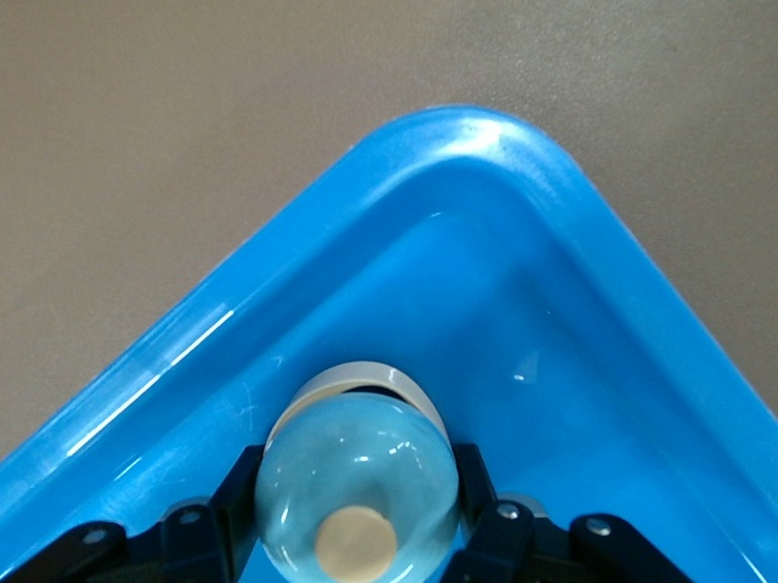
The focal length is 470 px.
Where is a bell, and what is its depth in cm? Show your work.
Location: (356, 486)
Endpoints: (255, 487), (458, 487)
Size in the image = 458 − 255 = 203 px
True size ≈ 5.3 cm
Distance from the camera = focal length × true size ÷ size in the image = 470 × 5.3 ÷ 203 = 12.3 cm
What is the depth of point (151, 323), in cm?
15.7
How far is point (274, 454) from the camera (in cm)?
12.2
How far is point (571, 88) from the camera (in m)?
0.138
